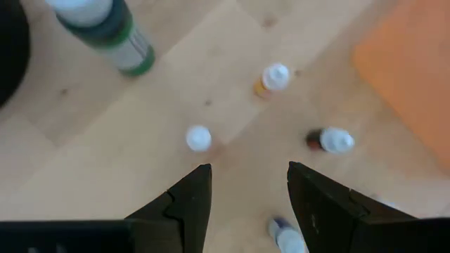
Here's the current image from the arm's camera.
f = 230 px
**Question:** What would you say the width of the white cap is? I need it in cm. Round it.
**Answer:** 2 centimetres.

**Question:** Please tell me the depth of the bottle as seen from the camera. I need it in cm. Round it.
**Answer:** 17 centimetres.

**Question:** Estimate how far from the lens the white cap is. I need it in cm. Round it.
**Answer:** 18 centimetres.

